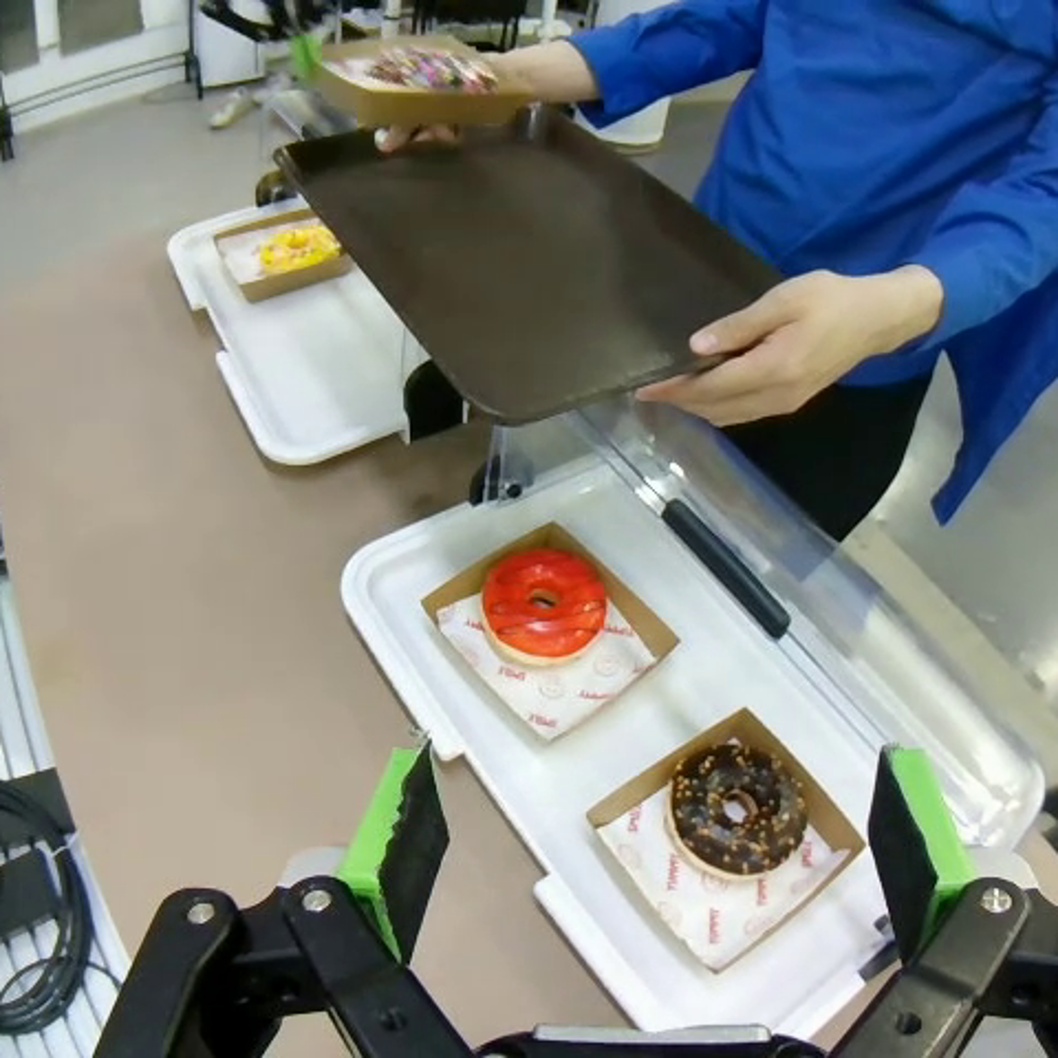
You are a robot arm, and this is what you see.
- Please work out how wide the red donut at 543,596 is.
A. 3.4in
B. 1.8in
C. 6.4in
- A
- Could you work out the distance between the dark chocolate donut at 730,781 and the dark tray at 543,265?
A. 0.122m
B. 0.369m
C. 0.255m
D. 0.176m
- B
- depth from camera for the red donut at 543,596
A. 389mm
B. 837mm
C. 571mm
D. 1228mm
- C
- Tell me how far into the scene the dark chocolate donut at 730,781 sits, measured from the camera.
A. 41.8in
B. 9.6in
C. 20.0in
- C
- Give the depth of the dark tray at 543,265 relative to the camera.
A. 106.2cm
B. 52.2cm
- B
